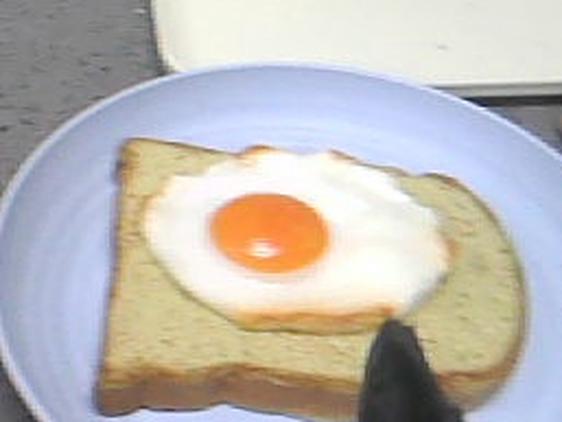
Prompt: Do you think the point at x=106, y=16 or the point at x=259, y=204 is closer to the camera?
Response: the point at x=259, y=204

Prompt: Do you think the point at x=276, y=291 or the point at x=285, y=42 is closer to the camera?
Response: the point at x=276, y=291

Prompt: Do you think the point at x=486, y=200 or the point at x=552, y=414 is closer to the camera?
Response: the point at x=552, y=414

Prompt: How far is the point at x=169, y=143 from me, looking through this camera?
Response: 40.6cm

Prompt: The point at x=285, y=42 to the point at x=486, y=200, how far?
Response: 13.5cm

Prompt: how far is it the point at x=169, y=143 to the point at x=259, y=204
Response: 5.6cm

